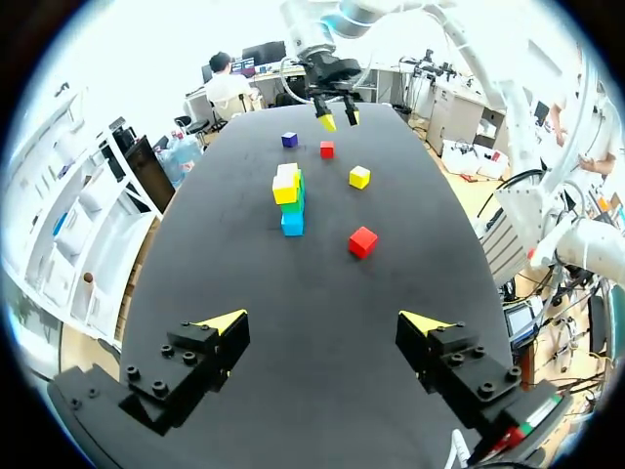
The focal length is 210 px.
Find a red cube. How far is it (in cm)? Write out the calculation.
Location: (363, 239)
Opposite edges: (353, 253), (371, 231)
Apparent span = √((371 − 353)² + (253 − 231)²) = 28 px
True span ≈ 4.2 cm
Depth = focal length × true span ÷ apparent span = 210 × 4.2 ÷ 28 = 31.5 cm
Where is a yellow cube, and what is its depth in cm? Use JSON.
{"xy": [285, 191], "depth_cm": 28.1}
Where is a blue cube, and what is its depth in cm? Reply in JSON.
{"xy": [289, 139], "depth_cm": 49.0}
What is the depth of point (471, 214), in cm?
136.1
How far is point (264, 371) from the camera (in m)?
0.215
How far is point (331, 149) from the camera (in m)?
0.448
